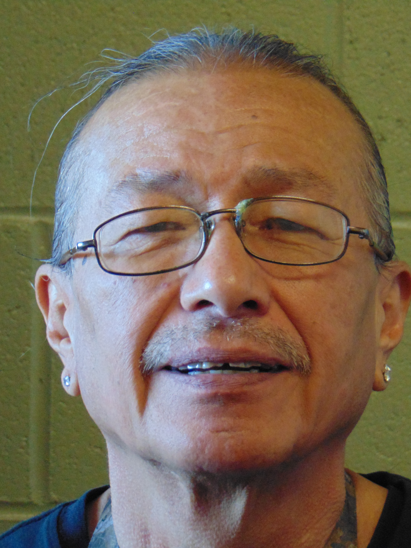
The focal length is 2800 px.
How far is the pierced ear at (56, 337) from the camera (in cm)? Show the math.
Endpoints: (45, 264), (72, 396)
Actual size: about 6.9 cm
Size in the image = sqrt((72 - 45)^2 + (396 - 264)^2) = 135 px
Depth = focal length * actual size / size in the image = 2800 * 6.9 / 135 = 143.1 cm
